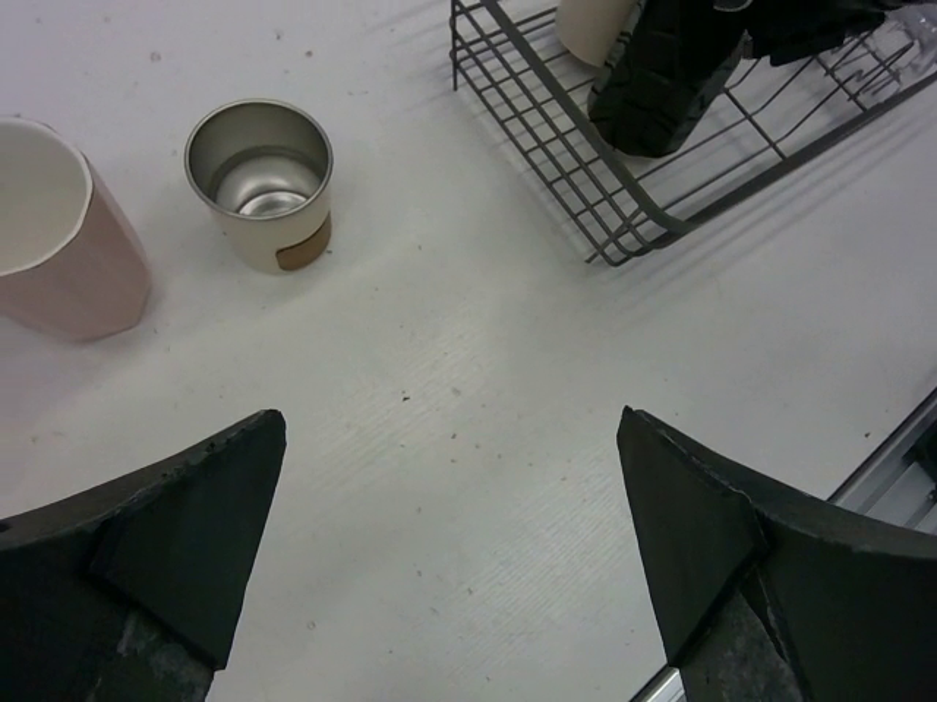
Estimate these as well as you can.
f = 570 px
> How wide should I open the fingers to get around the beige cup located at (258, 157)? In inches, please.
I'd estimate 2.9 inches.
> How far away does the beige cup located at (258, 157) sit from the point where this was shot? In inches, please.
13.6 inches.
